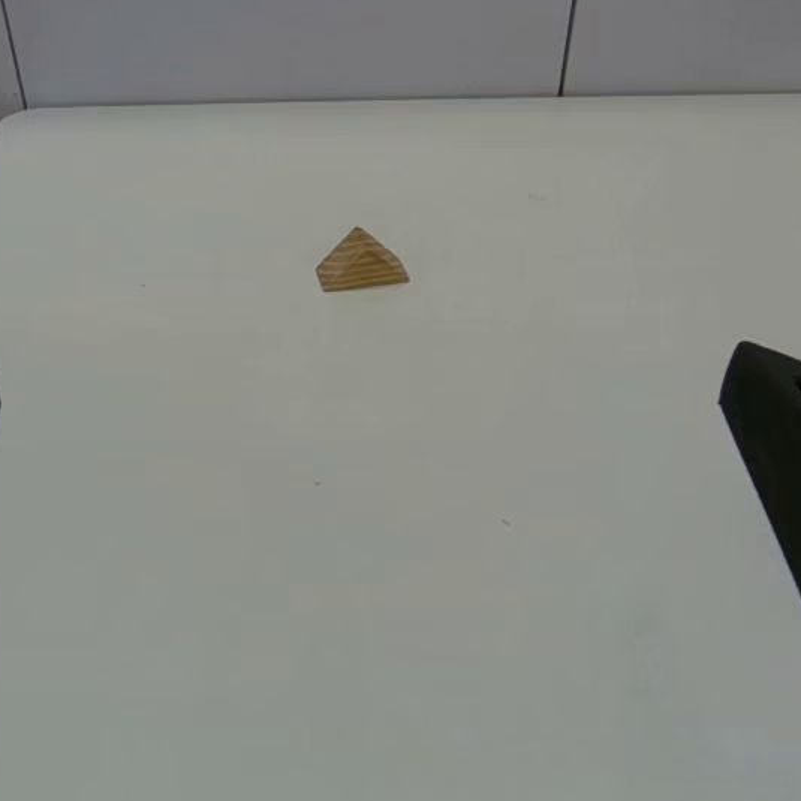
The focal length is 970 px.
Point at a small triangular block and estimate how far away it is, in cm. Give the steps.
Position in the image: (358, 267)
Edges: (319, 263), (392, 253)
Apparent span = sqrt((392 - 319)^2 + (263 - 253)^2) = 74 px
True span ≈ 4.0 cm
Distance from the camera = focal length * true span / apparent span = 970 * 4.0 / 74 = 52.4 cm
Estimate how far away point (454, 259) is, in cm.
54.4
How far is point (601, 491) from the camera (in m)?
0.404
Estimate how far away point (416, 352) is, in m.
0.480
